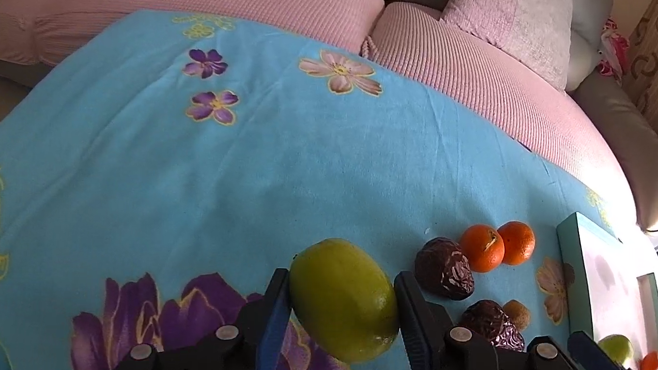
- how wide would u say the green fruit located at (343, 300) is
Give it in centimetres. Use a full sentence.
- In reality, the green fruit located at (343, 300) is 3.6 cm wide.
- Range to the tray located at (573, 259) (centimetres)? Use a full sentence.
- From where the picture was taken, the tray located at (573, 259) is about 22.3 cm away.
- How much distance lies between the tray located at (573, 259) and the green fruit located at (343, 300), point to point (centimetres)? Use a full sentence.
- The tray located at (573, 259) and the green fruit located at (343, 300) are 26.2 cm apart.
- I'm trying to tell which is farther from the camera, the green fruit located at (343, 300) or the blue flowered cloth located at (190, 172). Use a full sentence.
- When the green fruit located at (343, 300) and the blue flowered cloth located at (190, 172) are compared by camera distance, the farther is the blue flowered cloth.
